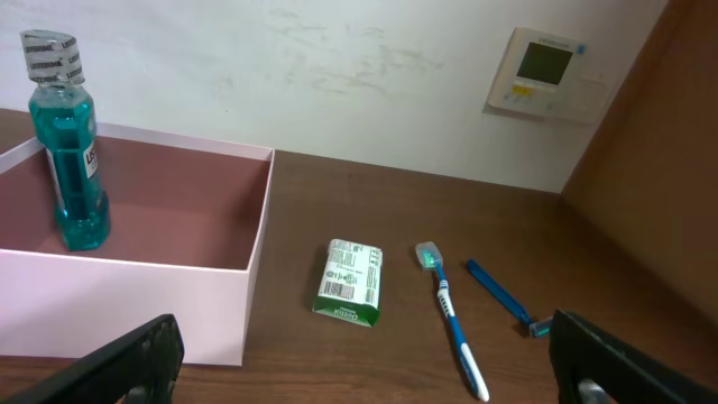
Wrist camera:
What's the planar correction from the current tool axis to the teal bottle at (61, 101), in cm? Move 22.2 cm left and 2.7 cm up.
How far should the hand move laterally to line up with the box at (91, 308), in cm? 16.0 cm left, approximately.
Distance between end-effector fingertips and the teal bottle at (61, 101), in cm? 30.2 cm, roughly.
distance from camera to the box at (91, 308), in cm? About 21.8 cm.
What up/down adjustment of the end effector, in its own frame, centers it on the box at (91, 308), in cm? The gripper should go 7.8 cm down.
